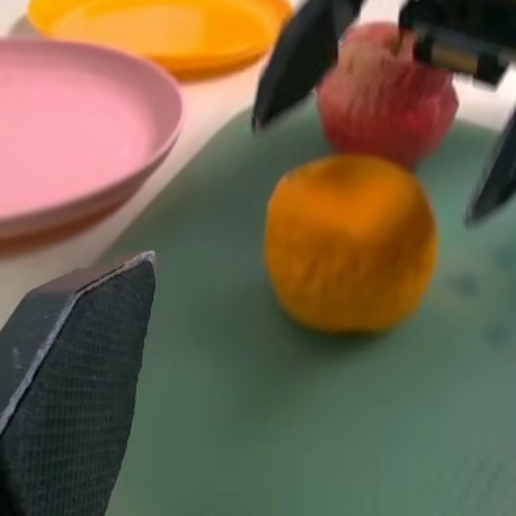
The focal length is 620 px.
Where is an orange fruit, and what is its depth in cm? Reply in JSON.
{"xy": [348, 242], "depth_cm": 21.1}
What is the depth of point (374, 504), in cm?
19.0
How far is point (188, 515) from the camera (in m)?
0.182
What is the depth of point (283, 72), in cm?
21.2
